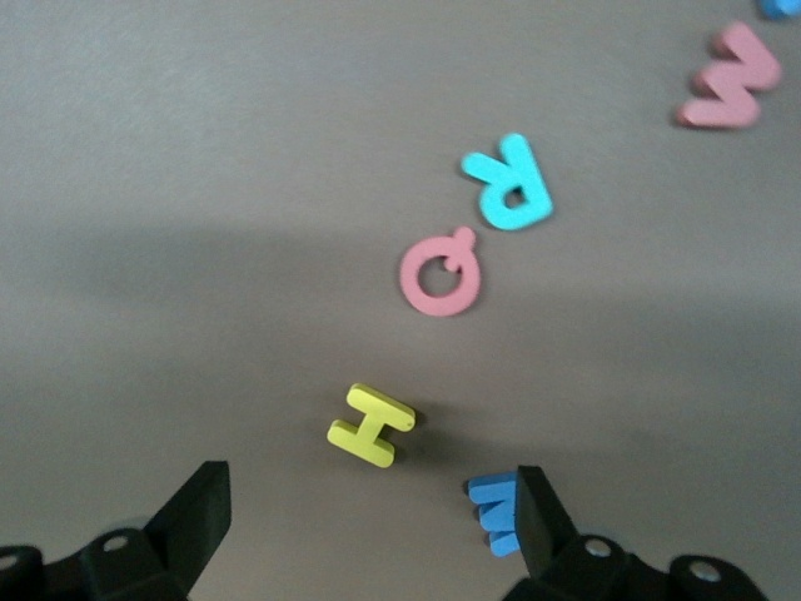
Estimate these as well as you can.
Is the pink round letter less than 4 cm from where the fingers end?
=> Nope.
